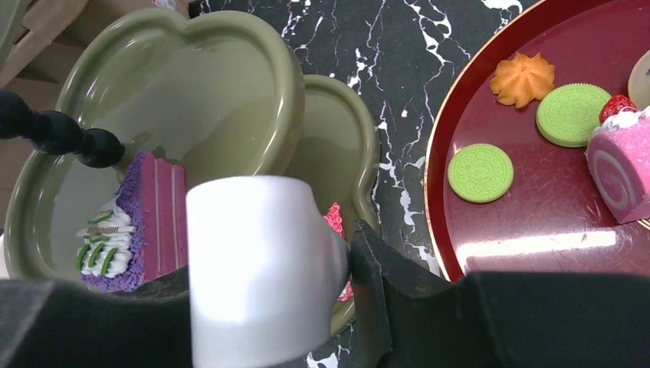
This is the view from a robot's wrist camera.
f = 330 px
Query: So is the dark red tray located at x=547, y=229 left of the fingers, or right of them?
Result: Right.
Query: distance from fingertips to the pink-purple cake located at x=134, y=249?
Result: 0.081 meters.
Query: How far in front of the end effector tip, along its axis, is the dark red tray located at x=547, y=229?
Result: 0.035 meters.
